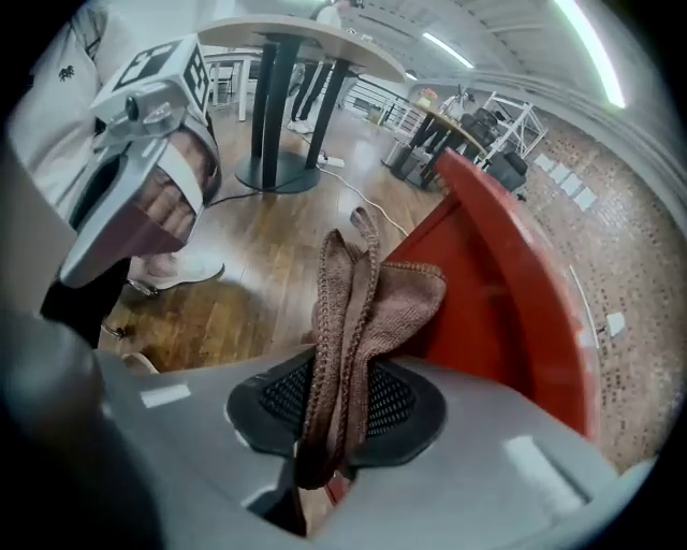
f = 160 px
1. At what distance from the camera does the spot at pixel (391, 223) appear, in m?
Approximately 0.965 m.
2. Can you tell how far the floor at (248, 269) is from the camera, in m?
Depth: 0.529 m.
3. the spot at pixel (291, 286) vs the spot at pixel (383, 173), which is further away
The more distant is the spot at pixel (383, 173).
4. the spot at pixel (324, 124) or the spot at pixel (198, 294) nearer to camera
I'd say the spot at pixel (198, 294).
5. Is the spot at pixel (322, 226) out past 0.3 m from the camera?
Yep
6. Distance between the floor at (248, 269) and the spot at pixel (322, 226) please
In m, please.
Roughly 0.385 m in a straight line.
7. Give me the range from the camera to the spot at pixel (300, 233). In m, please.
That's 0.681 m.
